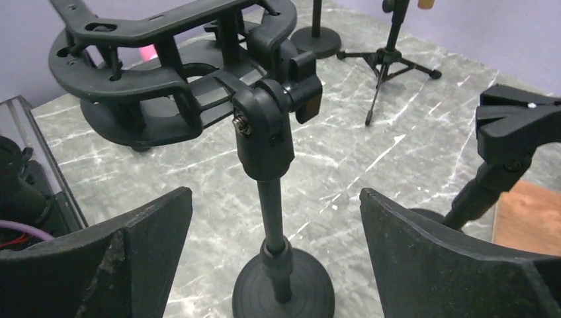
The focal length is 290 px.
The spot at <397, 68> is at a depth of 0.56 metres.
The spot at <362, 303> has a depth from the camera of 0.31 metres.
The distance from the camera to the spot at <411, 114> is 0.48 metres.
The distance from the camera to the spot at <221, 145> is 0.45 metres.
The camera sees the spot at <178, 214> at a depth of 0.13 metres.
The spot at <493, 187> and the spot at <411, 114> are 0.29 metres apart.
